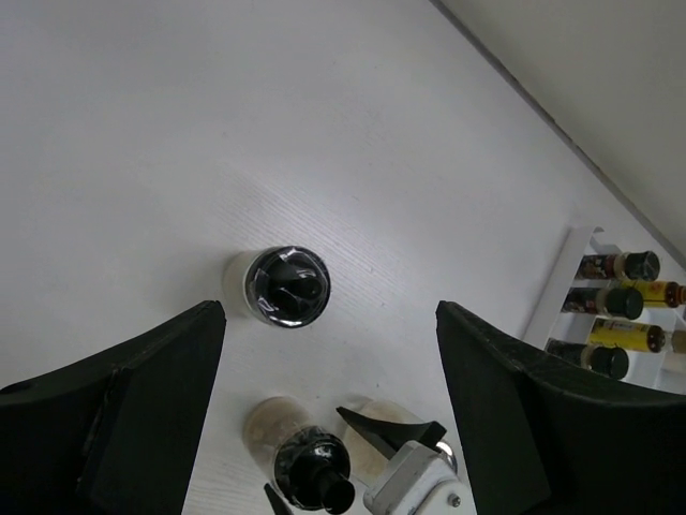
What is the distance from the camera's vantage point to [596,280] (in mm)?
633

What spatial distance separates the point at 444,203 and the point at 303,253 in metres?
0.262

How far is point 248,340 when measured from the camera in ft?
1.319

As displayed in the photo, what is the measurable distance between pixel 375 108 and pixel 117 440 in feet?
1.480

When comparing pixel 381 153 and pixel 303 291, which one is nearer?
pixel 303 291

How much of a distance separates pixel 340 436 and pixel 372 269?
181mm

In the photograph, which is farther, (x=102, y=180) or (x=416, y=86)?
(x=416, y=86)

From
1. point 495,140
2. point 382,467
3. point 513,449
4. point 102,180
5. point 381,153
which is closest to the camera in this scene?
point 513,449

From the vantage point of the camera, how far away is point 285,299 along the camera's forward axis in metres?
0.303

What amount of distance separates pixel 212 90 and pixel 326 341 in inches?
10.60

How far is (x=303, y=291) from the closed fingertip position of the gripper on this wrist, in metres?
0.162

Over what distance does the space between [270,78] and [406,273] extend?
0.254m

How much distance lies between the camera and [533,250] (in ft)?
1.933

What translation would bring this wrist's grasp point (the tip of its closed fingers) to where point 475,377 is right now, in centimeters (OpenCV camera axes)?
(3.8, 1.2, -4.5)

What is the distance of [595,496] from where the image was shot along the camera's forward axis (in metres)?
0.060

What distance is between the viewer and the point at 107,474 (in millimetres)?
77

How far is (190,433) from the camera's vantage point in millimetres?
117

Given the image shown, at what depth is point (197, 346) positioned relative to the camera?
0.122 m

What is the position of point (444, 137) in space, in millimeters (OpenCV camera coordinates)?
(121, -155, 518)

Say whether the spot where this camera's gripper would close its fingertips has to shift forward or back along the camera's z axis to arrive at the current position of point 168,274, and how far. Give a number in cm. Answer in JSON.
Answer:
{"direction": "forward", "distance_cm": 22.1}

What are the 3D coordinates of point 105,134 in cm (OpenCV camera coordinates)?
(-20.2, -10.8, 34.9)

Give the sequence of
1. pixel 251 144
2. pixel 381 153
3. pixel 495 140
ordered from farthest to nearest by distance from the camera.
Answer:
pixel 495 140, pixel 381 153, pixel 251 144

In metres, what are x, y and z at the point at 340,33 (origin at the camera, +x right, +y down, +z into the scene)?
(-0.006, -0.250, 0.454)

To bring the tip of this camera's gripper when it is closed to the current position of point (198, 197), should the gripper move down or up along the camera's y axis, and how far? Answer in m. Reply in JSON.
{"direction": "up", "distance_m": 0.076}

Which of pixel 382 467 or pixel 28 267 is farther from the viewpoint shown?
pixel 382 467

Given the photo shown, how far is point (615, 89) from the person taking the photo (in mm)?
538

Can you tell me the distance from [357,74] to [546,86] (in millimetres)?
294
